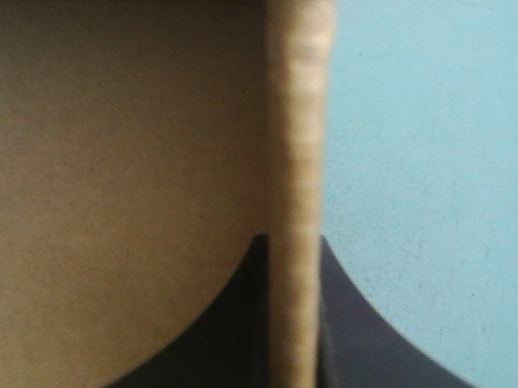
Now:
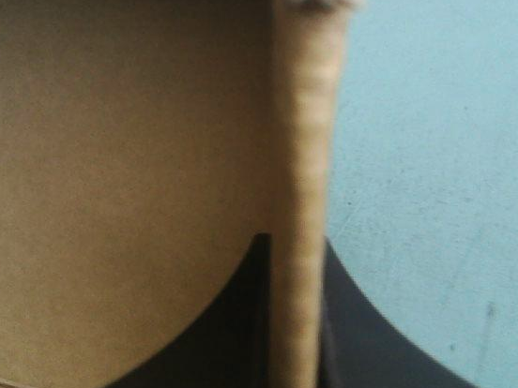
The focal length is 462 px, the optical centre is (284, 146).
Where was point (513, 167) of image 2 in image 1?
[329, 153]
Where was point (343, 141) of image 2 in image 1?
hidden
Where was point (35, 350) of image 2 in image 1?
out of view
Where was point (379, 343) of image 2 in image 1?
on the gripper
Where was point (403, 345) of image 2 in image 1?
on the gripper
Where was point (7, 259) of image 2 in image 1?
out of view
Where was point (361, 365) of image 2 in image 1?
on the gripper
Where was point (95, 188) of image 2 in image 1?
out of view
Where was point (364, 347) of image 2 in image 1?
on the gripper
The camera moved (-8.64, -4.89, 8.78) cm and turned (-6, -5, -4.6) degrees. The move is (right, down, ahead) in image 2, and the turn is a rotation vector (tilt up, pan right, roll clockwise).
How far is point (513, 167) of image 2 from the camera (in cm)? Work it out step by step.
In image 1: (329, 153)
Lens distortion: small
Corrected for the turn = (329, 153) rotated by (6, 5, 4.6) degrees = (372, 110)
Disparity in x = 372 - 513 = -141 px
Pixels from centre = 372 - 284 = 88 px
Depth = (focal length * move right - pixels from centre * move ahead) / disparity = (462 * (-8.64) - 88 * 8.78) / (-141) = (-3991.68 - 772.64) / (-141) = -4764.32 / (-141) = 33.8 cm
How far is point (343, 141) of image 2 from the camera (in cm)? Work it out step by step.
In image 1: hidden, so can't triangulate
Depth: about 34.6 cm
